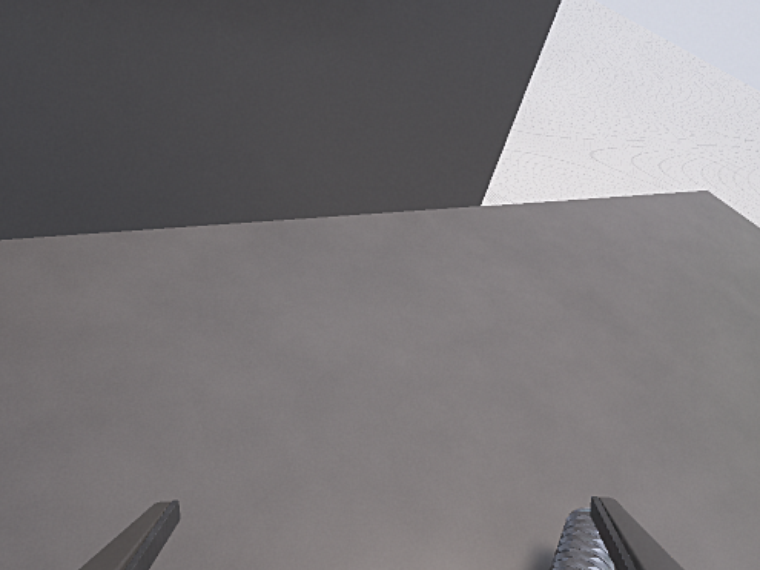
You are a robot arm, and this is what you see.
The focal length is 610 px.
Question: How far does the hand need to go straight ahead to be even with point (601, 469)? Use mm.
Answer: 96

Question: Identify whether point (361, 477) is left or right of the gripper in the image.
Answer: left

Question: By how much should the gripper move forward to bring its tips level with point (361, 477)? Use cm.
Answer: 6

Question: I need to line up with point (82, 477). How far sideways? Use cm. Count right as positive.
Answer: -10

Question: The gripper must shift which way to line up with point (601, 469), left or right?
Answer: right

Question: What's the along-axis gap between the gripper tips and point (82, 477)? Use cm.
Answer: 4

